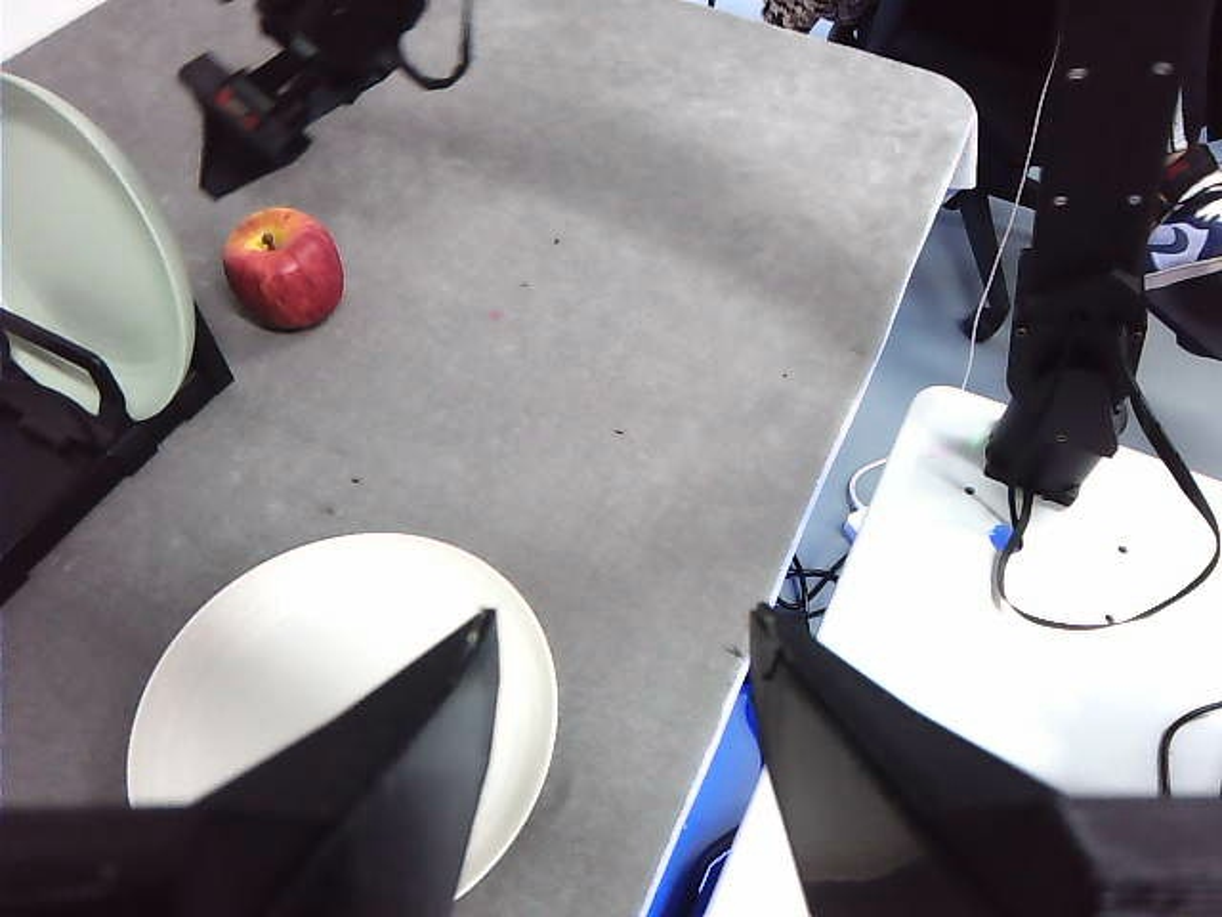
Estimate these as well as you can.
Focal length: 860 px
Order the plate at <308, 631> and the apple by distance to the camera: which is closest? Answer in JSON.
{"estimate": "plate"}
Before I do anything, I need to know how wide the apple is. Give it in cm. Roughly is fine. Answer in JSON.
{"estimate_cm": 7}
